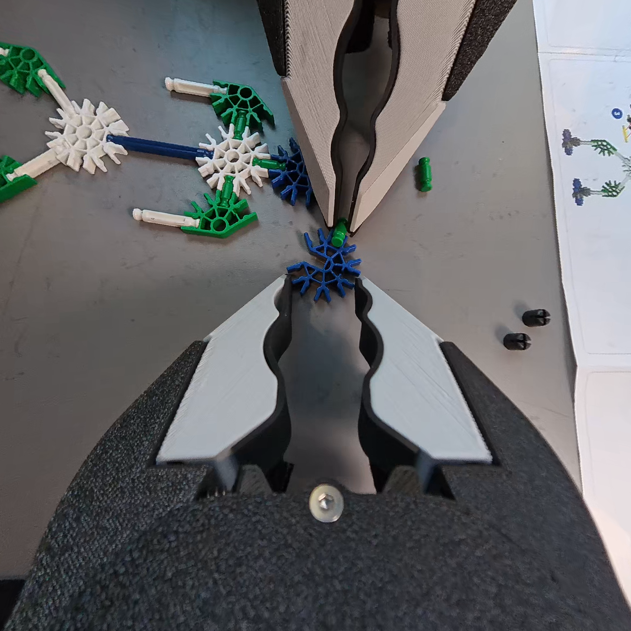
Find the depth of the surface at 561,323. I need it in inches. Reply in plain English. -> The camera sees the surface at 561,323 at a depth of 6 in.
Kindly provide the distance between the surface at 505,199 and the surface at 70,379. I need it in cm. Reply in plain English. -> A string stretched from the surface at 505,199 to the surface at 70,379 would measure 25 cm.
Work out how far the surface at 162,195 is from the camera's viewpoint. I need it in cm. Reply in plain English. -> The surface at 162,195 sits 16 cm from the camera.
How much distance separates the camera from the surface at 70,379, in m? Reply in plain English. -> The range from the camera to the surface at 70,379 is 0.15 m.
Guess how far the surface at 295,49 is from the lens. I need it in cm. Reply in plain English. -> Relative to the camera, the surface at 295,49 sits at a depth of 11 cm.
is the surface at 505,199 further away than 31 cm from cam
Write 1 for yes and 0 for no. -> 0
